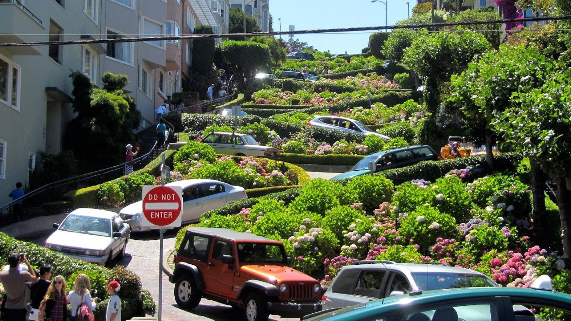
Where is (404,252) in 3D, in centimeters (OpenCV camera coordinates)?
(261, 203, 1581)

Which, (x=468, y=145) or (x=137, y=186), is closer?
(x=137, y=186)

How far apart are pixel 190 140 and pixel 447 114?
12.1 m

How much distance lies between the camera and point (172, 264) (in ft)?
62.1

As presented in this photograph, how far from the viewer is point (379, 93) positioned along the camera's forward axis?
5505 cm

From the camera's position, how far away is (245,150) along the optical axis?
1292 inches

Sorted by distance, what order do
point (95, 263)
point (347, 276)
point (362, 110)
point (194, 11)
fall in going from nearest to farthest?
point (347, 276)
point (95, 263)
point (362, 110)
point (194, 11)

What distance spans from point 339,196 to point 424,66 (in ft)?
39.6

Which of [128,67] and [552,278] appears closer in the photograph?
[552,278]

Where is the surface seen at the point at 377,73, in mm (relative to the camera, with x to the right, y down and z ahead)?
(9664, -9165, 76221)

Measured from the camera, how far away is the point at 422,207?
17895mm

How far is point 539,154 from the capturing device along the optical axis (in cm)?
1326

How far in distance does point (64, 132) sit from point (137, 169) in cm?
352

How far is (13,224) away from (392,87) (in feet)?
148

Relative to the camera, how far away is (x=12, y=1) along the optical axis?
23.5 m

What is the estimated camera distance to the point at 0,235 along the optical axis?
49.0ft

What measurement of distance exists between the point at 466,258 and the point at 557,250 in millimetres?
2195

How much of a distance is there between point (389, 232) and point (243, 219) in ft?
14.6

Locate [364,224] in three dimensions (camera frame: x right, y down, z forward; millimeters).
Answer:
(1971, 1609, 18017)

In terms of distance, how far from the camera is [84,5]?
32.4m

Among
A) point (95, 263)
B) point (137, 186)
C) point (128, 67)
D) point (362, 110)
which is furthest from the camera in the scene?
point (362, 110)

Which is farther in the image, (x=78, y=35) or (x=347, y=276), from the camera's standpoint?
(x=78, y=35)

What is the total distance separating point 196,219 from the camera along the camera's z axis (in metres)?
23.9
